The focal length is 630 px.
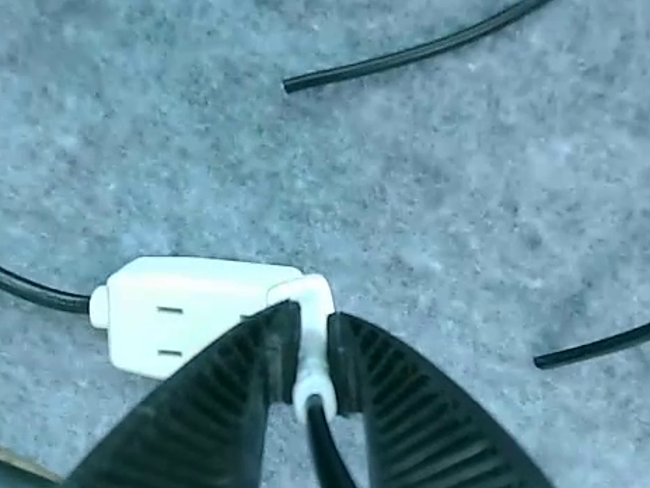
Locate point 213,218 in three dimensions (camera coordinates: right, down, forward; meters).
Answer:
(-0.030, -0.007, 0.172)

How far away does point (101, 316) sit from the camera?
0.563 feet

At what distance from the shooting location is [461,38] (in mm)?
147

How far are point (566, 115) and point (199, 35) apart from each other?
9.4 centimetres

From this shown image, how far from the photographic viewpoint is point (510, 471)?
0.09m

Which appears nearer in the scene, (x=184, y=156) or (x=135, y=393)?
(x=184, y=156)

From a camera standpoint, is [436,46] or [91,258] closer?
[436,46]

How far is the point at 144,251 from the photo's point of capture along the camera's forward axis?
0.586ft

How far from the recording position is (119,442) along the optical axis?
9.0 centimetres

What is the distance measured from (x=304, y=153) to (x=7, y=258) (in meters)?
0.09

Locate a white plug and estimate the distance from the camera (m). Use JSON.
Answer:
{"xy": [311, 366], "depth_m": 0.122}

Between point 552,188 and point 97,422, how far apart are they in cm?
14.6

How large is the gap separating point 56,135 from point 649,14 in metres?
0.15

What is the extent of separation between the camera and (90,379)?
19.2cm

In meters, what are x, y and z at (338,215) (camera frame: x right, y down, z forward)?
(0.004, -0.008, 0.166)

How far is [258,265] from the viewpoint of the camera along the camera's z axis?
0.17 meters

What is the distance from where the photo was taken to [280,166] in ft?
0.54
